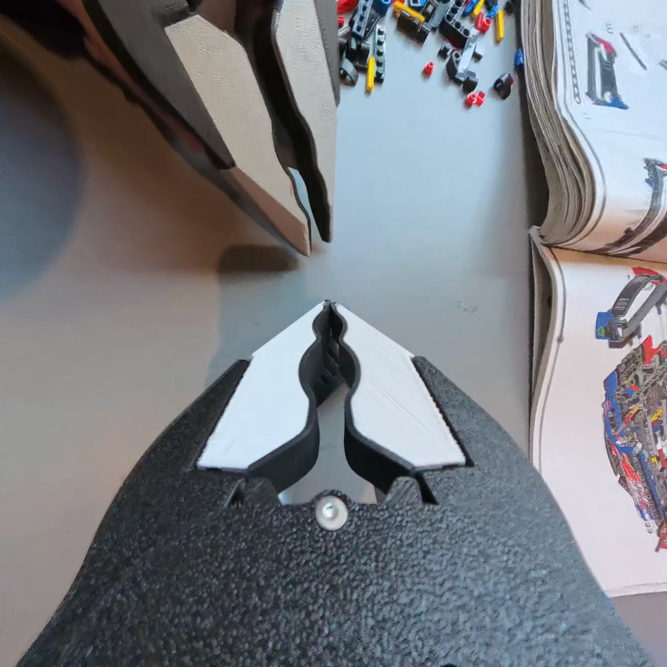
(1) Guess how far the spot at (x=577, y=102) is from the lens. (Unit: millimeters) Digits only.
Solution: 202
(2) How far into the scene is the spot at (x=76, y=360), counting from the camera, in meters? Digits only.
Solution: 0.149
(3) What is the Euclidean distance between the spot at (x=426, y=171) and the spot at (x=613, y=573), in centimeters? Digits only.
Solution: 32.6
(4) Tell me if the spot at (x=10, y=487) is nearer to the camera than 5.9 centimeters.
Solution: No.
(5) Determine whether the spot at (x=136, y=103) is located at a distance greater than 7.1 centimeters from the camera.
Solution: Yes.
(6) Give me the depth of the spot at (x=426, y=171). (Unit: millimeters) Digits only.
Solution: 203
